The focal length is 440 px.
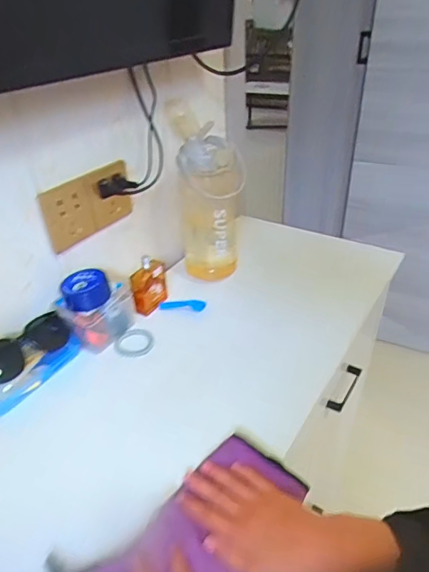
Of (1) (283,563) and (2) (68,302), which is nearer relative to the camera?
(1) (283,563)

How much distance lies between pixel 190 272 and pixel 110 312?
21.3 cm

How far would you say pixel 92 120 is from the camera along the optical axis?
66.1 centimetres

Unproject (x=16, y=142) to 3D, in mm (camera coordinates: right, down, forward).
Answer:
(-251, -180, 557)

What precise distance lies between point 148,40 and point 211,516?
1.035 m

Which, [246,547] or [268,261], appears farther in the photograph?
[268,261]

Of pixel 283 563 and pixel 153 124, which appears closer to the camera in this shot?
pixel 283 563

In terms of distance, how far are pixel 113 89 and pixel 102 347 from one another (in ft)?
1.236

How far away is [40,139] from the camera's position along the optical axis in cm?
59.6

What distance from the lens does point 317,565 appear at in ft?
1.179

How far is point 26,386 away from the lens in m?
0.578

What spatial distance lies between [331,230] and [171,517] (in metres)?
1.904

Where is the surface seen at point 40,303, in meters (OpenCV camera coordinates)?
(-0.261, 0.026, 0.647)

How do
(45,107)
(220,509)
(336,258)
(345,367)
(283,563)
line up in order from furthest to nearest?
(336,258), (345,367), (45,107), (220,509), (283,563)

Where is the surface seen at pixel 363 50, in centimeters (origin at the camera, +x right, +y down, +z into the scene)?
(60.8, -96.0, 186.9)

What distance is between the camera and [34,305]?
0.639 m

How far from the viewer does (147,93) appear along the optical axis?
698mm

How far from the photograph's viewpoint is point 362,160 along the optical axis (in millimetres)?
1952

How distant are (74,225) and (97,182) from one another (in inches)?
3.14

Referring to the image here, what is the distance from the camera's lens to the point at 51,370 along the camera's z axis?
60.3cm

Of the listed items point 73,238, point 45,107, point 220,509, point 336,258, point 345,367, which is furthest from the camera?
point 336,258

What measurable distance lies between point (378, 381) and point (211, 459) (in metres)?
1.652

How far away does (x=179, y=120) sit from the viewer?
776mm
